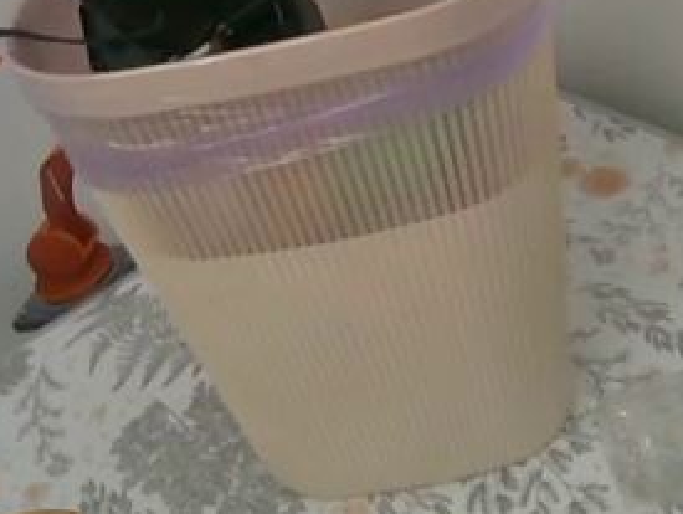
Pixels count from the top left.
| the spot at column 291, row 470 depth from viewpoint (cm) | 57 |
| lens-to-spot at column 85, row 239 distance (cm) | 85 |
| 3D dist the spot at column 291, row 470 to the spot at column 619, row 83 (cm) | 48 |
| lens-to-spot at column 38, row 145 distance (cm) | 80 |
| depth of the spot at column 175, row 207 (cm) | 42 |
| closest between the spot at column 619, row 83 and the spot at column 266, row 199 | spot at column 266, row 199 |
| the spot at column 95, row 167 depth from viewpoint (cm) | 41 |
| Euclidean distance the spot at column 85, row 239 to the spot at column 95, row 167 (cm) | 46 |
